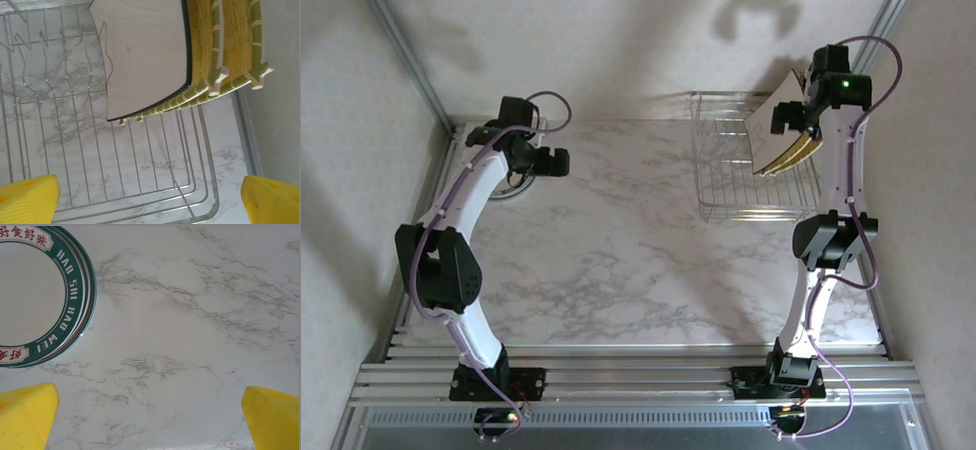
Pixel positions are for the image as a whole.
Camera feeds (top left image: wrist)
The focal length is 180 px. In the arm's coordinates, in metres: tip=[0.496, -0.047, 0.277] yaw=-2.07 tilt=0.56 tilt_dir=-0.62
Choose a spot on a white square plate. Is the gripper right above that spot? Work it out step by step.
White square plate: at (145, 51)
Spot straight below the gripper: (141, 150)
Error right in the image: about 0.000 m
Error up in the image: about 0.116 m
Image right, in the arm's axes = (cos(yaw), sin(yaw)) = (cos(-2.07), sin(-2.07)) = (-0.479, -0.878)
Image up, in the arm's axes = (-sin(yaw), cos(yaw)) = (0.878, -0.479)
Move = error right * image right + error up * image up = 0.000 * (-0.479, -0.878) + 0.116 * (0.878, -0.479) = (0.102, -0.056) m
Goal = tip + move = (0.496, -0.047) + (0.102, -0.056) = (0.598, -0.103) m
Length of the move = sqrt(0.102^2 + (-0.056)^2) = 0.116 m
Lined up (within 0.02 m)? 0.116 >= 0.02, so no
